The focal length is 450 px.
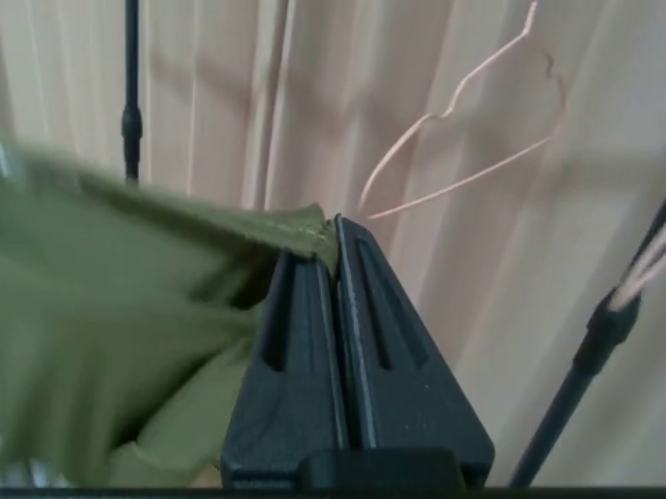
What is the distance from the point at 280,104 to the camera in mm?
840

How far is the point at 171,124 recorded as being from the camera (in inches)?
39.00

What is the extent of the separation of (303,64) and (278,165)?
0.202 m

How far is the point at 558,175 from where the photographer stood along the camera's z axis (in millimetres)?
711

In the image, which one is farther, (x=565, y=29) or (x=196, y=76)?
(x=196, y=76)

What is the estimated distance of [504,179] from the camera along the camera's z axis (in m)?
0.747

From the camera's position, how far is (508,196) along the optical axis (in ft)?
2.471

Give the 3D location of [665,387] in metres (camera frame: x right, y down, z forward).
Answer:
(0.545, 0.228, 0.790)

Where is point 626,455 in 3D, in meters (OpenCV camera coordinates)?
(0.516, 0.365, 0.841)

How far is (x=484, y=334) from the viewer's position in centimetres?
87.5

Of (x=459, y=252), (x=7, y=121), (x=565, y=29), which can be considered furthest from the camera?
(x=7, y=121)

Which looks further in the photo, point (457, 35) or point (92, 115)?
point (92, 115)

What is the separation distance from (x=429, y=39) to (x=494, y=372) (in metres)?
0.617

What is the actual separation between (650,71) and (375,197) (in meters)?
0.425

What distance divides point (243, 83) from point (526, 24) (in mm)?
485

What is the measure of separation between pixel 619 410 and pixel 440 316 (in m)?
0.339

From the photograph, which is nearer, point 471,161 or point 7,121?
point 471,161

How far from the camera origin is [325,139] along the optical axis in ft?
2.767

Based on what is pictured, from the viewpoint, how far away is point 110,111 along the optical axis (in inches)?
40.49

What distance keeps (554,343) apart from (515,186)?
299mm

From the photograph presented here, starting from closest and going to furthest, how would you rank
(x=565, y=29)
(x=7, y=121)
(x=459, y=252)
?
1. (x=565, y=29)
2. (x=459, y=252)
3. (x=7, y=121)

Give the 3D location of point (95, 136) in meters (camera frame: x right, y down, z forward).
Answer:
(-0.591, -0.281, 1.072)

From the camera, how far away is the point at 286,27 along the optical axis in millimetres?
771
